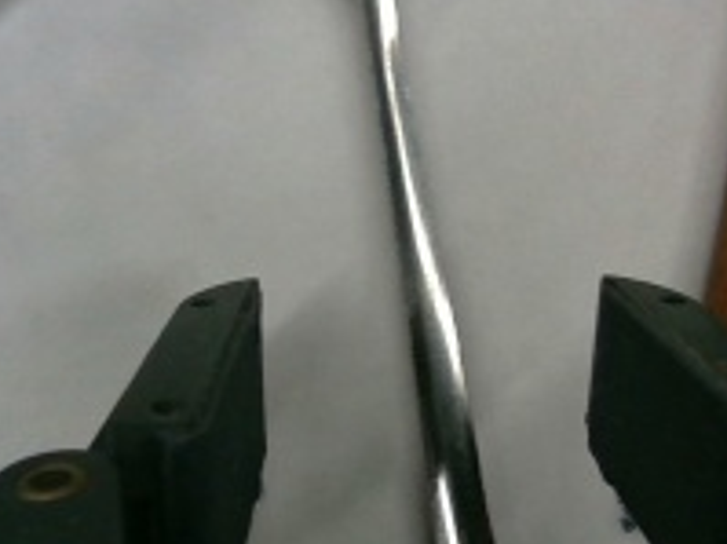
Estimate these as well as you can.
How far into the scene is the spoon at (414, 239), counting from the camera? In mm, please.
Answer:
127
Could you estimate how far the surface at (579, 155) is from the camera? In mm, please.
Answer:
134
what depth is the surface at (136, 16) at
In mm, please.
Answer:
129
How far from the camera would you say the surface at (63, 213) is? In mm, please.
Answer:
123
